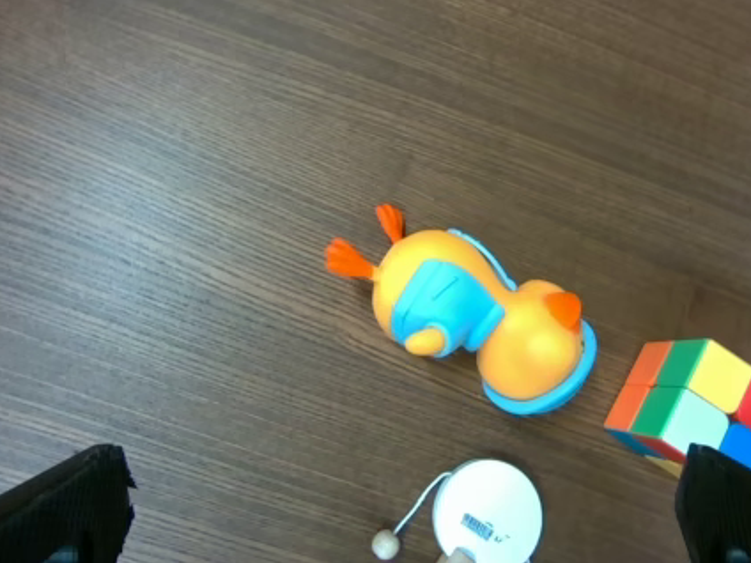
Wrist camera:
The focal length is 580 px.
If the white hand drum should be pushed toward the coloured cube located at column 700, row 406, do the fingers go on its left or right side in the camera image? Answer in JSON.
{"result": "left"}
Between the claim that the white hand drum is further left than the coloured cube located at column 700, row 406 and the claim that the coloured cube located at column 700, row 406 is further left than the white hand drum, which is mistaken, the second claim or the first claim? Answer in JSON.
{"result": "the second claim"}
